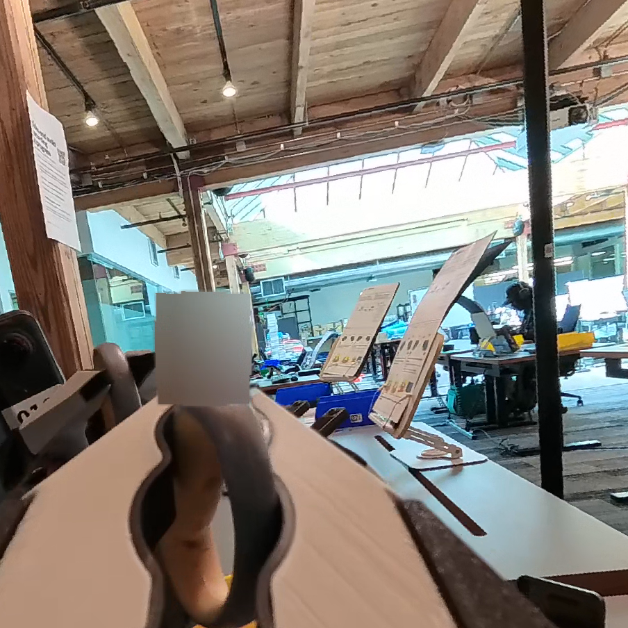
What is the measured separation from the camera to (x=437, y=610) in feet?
0.236

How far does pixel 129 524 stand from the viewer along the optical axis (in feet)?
0.265

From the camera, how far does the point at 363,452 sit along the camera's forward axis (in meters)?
1.495

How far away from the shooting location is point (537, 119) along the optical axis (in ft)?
5.111

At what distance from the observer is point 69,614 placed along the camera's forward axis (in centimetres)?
6.3

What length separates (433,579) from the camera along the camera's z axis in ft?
0.254

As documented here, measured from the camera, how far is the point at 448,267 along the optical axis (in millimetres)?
1458

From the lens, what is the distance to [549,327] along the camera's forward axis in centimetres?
152.3

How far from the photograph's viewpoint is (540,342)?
1.535 metres
